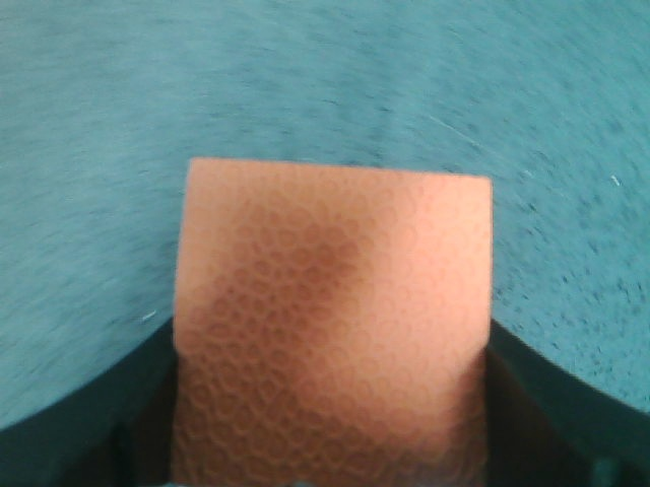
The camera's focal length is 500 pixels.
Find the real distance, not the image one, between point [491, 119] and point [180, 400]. 0.198 m
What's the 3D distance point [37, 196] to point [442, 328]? 0.219 m
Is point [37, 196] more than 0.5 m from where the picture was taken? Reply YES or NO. NO
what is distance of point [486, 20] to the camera 0.250 m
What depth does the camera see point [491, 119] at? 0.238 m
